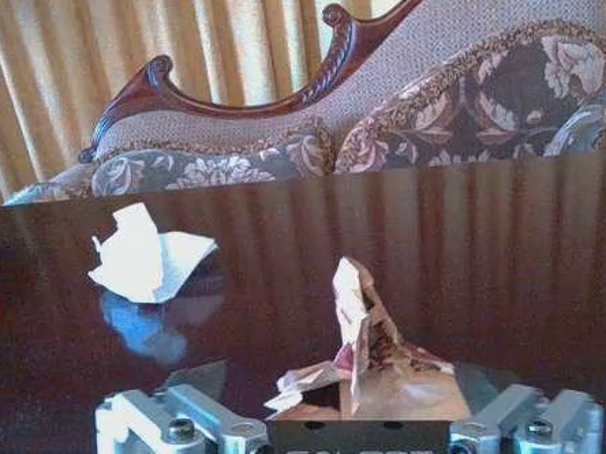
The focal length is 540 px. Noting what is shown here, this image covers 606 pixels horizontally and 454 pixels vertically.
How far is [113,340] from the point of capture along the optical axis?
30.7cm

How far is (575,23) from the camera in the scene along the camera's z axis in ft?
4.367

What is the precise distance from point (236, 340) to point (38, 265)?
0.221m

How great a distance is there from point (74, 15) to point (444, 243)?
2.279 meters

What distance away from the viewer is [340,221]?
1.393 ft

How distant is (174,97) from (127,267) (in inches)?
59.00

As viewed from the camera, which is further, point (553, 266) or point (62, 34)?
point (62, 34)

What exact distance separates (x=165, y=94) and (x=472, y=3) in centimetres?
96.2

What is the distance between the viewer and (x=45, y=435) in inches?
9.47

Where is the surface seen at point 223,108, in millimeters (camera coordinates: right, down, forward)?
(-258, -384, 1757)

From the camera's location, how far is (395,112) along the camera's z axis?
4.687 ft

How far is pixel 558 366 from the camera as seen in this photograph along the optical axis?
0.778 ft

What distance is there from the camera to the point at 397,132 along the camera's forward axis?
1409mm

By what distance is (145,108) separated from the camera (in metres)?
1.731

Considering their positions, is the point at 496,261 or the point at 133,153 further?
the point at 133,153

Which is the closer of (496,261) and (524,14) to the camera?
(496,261)

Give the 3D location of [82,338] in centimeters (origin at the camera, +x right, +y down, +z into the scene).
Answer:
(-12.9, 6.6, 31.1)
